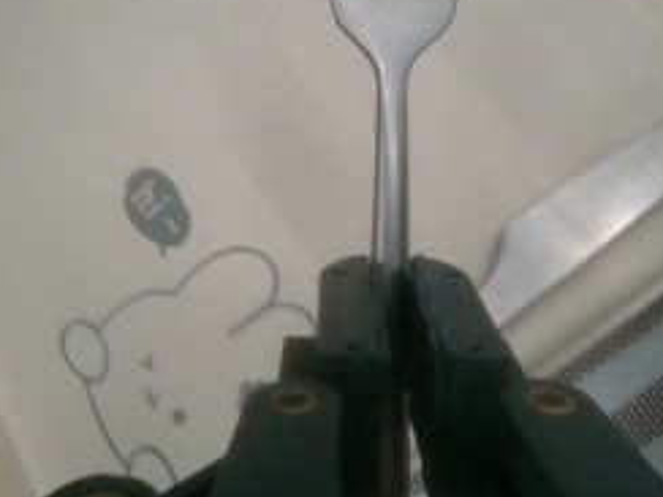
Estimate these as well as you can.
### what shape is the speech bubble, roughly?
It's a rounded oval with a small pointed tail at the bottom.

### Where along the depth axis is the point located at (392, 115), counting from the camera? Report lengths in mm.
98 millimetres

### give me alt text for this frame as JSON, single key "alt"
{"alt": "Dark gripper jaws closed around a metal utensil above a pale surface printed with a cartoon animal saying hi"}

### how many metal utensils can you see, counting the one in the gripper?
There are two metal utensils in view.

